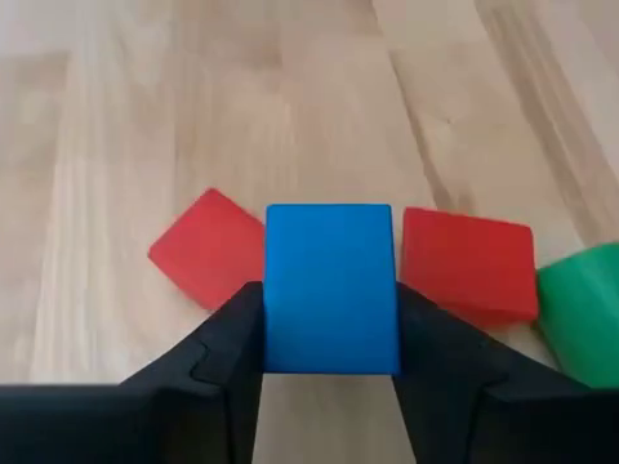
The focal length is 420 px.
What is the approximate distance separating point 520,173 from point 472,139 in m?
0.022

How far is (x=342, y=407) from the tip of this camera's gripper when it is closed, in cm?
3.5

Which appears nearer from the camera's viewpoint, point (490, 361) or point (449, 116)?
point (490, 361)

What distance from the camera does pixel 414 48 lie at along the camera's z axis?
186 mm

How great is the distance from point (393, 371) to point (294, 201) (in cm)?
8.0

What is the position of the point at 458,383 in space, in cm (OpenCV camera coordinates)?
(2.4, 2.4, 6.8)

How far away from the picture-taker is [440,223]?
12.9 cm

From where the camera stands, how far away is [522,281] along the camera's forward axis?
0.121 metres

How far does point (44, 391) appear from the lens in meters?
0.036

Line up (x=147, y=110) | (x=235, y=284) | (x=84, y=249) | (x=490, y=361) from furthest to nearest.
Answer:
(x=147, y=110) > (x=84, y=249) > (x=235, y=284) > (x=490, y=361)

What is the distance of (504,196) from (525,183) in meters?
0.010

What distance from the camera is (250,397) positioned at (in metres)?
0.077

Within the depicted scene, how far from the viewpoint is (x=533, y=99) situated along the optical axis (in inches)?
6.94

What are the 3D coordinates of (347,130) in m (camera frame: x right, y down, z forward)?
(0.015, -0.040, 0.166)

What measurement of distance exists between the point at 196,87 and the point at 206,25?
3.7 cm

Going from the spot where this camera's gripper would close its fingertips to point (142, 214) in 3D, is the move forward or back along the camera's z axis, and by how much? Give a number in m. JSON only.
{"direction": "forward", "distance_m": 0.037}

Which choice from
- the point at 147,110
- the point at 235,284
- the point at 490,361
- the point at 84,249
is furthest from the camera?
the point at 147,110

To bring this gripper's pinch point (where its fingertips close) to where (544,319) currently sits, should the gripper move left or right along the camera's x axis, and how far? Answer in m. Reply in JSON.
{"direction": "right", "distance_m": 0.063}

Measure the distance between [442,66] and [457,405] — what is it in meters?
0.154

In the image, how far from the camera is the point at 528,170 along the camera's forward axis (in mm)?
161

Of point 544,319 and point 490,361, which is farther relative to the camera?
point 544,319

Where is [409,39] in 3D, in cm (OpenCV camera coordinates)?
(4.4, -8.6, 18.8)

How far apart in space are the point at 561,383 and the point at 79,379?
12.4 cm

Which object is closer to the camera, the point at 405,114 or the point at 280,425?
the point at 280,425

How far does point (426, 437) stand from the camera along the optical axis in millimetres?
81

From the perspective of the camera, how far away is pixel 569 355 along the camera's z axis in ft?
0.382

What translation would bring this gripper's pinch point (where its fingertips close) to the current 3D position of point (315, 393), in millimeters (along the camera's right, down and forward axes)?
(-2, 28, 15)
